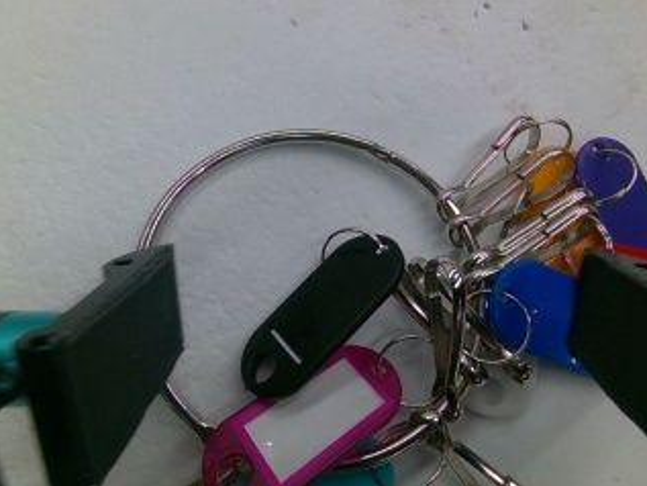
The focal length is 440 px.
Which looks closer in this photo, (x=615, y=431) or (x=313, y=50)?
(x=615, y=431)

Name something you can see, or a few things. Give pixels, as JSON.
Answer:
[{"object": "key ring", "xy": [301, 135]}]

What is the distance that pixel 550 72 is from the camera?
0.138 m

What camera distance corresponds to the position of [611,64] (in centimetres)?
14.0

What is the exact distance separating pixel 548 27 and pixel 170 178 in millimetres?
128

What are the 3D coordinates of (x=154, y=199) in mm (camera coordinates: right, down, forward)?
(-45, -12, 119)

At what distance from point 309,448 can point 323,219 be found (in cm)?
5.6

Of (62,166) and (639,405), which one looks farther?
(62,166)

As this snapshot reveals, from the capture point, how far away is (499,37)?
0.140 m

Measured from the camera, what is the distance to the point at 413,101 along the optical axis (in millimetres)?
132

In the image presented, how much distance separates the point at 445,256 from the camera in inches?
4.67

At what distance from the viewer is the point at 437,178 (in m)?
0.125

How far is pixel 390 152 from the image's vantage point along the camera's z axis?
123mm

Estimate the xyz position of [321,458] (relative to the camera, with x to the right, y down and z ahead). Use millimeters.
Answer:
(0, 45, 93)

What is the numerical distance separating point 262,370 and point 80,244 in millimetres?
57

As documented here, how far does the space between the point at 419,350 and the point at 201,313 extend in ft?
0.183

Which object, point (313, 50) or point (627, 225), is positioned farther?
point (313, 50)

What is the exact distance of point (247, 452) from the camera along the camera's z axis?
0.300 feet
